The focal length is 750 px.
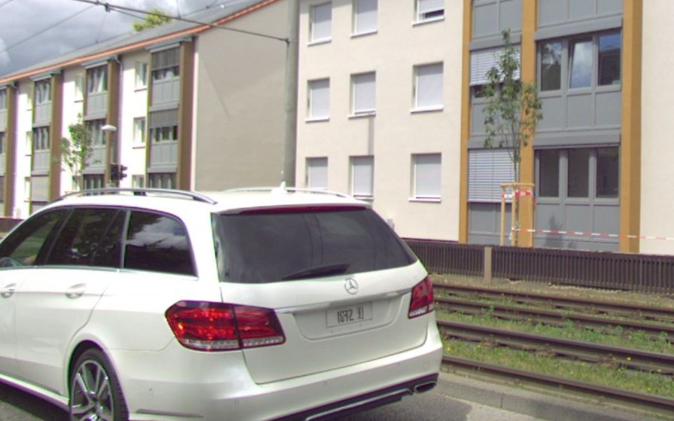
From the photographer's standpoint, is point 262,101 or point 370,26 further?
point 262,101

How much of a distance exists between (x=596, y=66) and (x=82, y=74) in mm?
31552

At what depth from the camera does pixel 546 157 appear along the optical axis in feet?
62.2

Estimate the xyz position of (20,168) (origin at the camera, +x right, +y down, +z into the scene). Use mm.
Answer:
(-18592, -2528, 48839)

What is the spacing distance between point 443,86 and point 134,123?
19.9 metres

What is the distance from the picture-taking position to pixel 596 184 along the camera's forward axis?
56.8 feet

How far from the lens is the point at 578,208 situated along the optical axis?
17.6 meters

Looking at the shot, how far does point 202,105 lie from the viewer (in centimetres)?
3294

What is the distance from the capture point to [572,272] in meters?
12.0

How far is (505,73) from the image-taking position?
16.6m

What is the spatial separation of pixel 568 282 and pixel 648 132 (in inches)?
254

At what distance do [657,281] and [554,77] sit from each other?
373 inches

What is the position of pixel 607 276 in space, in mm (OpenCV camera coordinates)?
(4264, 1039, 11424)

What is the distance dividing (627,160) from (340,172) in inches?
433

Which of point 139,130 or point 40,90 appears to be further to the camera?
point 40,90

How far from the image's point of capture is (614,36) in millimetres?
18259

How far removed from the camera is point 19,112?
4909 cm

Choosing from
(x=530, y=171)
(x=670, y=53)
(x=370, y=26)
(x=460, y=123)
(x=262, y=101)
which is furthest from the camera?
(x=262, y=101)

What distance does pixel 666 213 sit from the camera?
16.2 meters

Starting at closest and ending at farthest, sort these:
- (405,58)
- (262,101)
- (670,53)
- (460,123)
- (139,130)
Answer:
(670,53) → (460,123) → (405,58) → (262,101) → (139,130)

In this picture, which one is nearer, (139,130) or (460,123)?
(460,123)

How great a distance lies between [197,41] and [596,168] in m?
20.5

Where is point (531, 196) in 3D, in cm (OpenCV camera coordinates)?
(429, -28, 1617)
